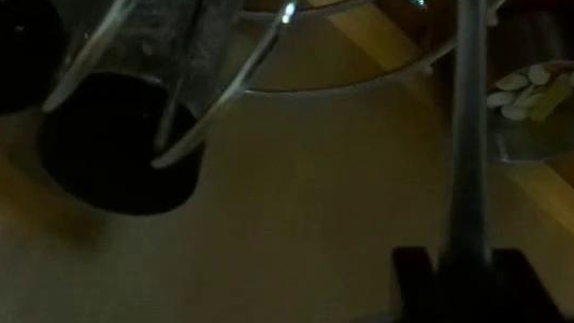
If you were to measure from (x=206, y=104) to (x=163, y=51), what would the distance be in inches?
0.75

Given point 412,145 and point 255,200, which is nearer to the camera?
point 255,200

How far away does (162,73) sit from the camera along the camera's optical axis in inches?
8.69

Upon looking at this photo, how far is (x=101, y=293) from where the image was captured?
0.260m

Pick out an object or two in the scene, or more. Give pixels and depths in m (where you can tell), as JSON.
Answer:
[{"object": "fork", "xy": [472, 54]}, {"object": "measuring cups", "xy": [541, 142], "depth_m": 0.473}]

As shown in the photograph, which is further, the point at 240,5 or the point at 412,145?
the point at 412,145

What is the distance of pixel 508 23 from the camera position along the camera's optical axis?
439 millimetres

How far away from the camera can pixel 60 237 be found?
258mm

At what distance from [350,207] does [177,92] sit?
0.551ft

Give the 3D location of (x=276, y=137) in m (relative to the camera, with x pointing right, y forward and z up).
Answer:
(-0.004, 0.352, 0.011)

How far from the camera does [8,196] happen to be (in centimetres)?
25.2

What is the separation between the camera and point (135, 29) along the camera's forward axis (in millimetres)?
228

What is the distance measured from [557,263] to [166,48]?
34.0 cm

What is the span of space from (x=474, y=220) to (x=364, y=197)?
0.217 meters

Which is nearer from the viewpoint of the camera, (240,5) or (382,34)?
(240,5)

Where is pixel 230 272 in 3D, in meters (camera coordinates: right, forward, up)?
(-0.021, 0.301, -0.043)

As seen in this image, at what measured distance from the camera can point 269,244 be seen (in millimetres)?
322

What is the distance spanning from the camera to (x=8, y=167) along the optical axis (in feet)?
0.840
